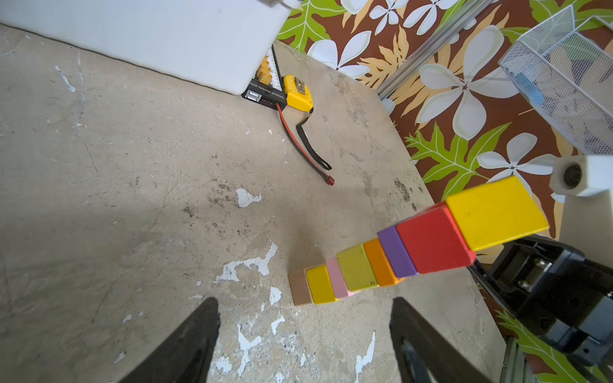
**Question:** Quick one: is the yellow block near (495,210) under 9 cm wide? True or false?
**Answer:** true

